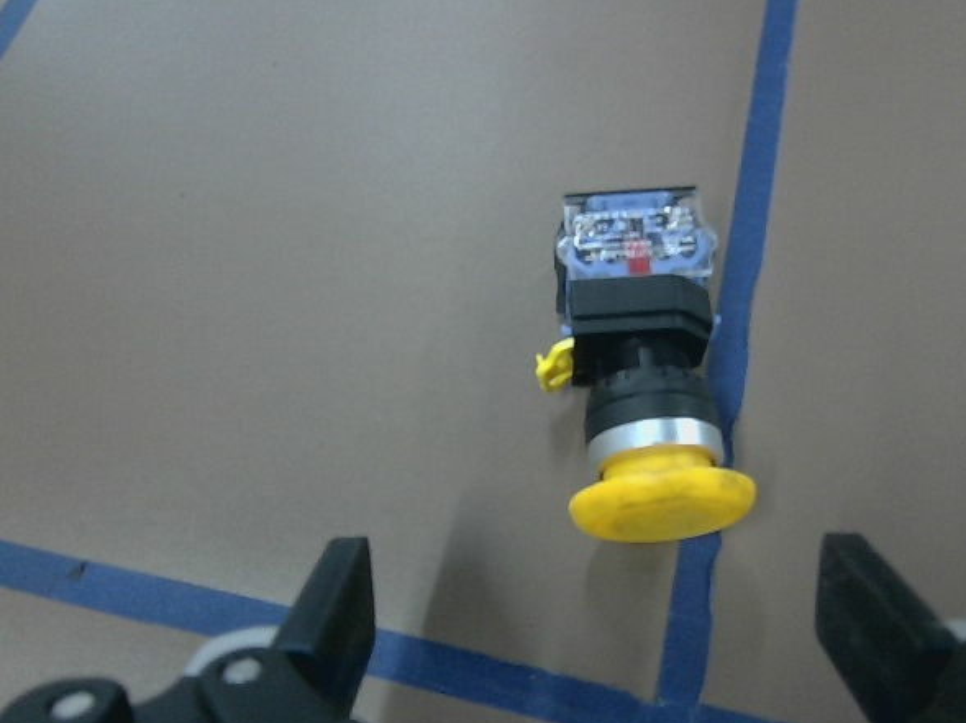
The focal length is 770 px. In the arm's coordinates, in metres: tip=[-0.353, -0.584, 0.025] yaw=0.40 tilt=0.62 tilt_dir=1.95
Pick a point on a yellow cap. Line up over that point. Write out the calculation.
Yellow cap: pixel (665, 492)
Spot straight below the gripper: (589, 575)
Offset right in the image ≈ 0.013 m
Offset up in the image ≈ 0.010 m
Image right, in the arm's axes = (cos(yaw), sin(yaw)) = (cos(0.40), sin(0.40)) = (0.921, 0.389)
Image up, in the arm's axes = (-sin(yaw), cos(yaw)) = (-0.389, 0.921)
Move = offset right × image right + offset up × image up = 0.013 × (0.921, 0.389) + 0.010 × (-0.389, 0.921) = (0.008, 0.014) m
Target = tip + move = (-0.353, -0.584) + (0.008, 0.014) = (-0.345, -0.570) m
Length of the move = √(0.008² + 0.014²) = 0.016 m
Lined up to begin with (within 0.02 m)? 0.016 < 0.02, so yes
